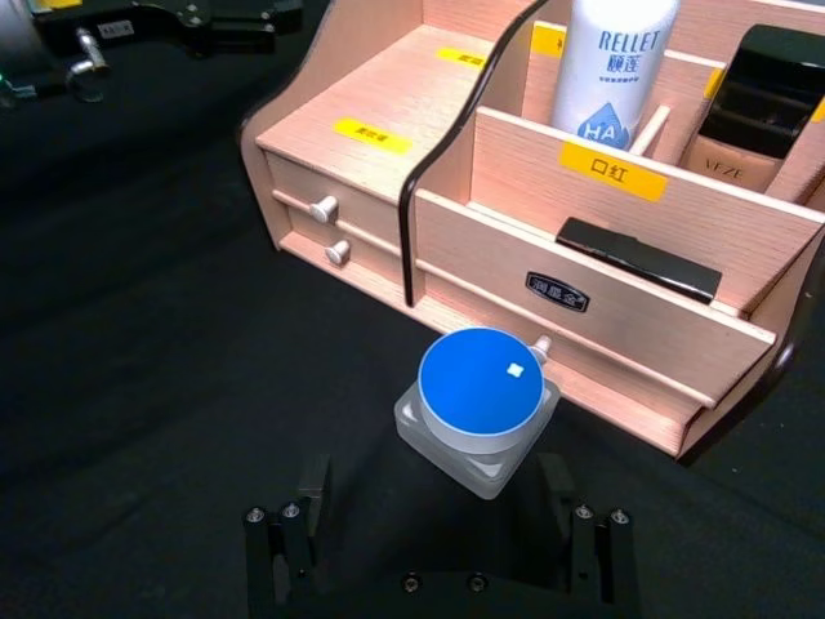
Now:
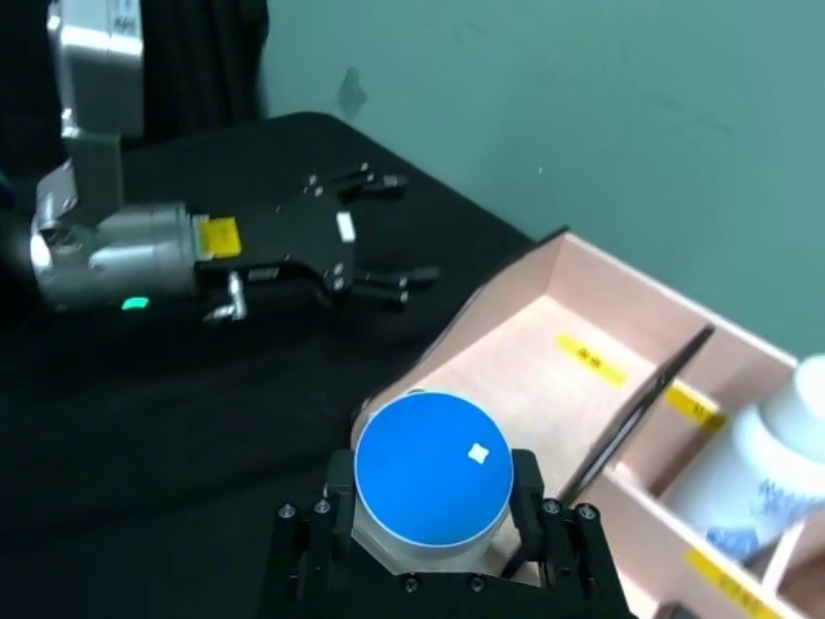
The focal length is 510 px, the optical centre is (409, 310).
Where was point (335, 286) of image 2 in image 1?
[192, 24]
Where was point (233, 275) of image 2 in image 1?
[82, 31]
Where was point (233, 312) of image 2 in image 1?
[92, 65]
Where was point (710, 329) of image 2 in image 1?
out of view
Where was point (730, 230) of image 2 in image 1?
out of view
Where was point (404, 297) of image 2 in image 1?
[269, 27]
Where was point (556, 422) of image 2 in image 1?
[440, 108]
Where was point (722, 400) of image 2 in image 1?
hidden
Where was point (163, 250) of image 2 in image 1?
out of view
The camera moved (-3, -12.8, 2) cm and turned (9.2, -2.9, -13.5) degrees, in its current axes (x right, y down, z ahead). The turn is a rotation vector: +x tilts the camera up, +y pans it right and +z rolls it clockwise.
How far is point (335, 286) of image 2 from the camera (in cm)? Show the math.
Match in image 1: (192, 24)
Lens distortion: small
Corrected for the turn = (192, 24) rotated by (-9.2, 2.9, 13.5) degrees = (293, 92)
Disparity in y = 92 - 286 = -194 px
Pixels from centre = 92 - 310 = -218 px
Depth = (focal length * move down - pixels from centre * move ahead) / disparity = (510 * (-12.8) - (-218) * 2) / (-194) = (-6528 - (-436)) / (-194) = -6092 / (-194) = 31.4 cm
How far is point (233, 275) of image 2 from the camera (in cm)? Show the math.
Match in image 1: (82, 31)
Lens distortion: small
Corrected for the turn = (82, 31) rotated by (-9.2, 2.9, 13.5) degrees = (197, 78)
Disparity in y = 78 - 275 = -197 px
Pixels from centre = 78 - 310 = -232 px
Depth = (focal length * move down - pixels from centre * move ahead) / disparity = (510 * (-12.8) - (-232) * 2) / (-197) = (-6528 - (-464)) / (-197) = -6064 / (-197) = 30.8 cm
